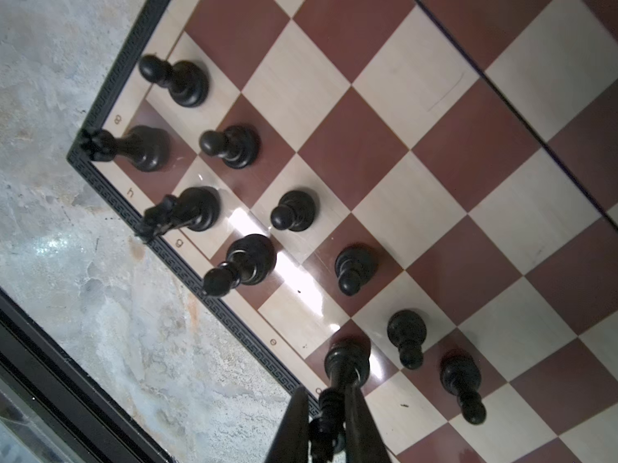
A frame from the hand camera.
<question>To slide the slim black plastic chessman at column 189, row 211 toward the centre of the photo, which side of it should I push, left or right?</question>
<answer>left</answer>
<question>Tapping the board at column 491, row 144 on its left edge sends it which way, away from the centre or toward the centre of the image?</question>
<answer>away from the centre</answer>
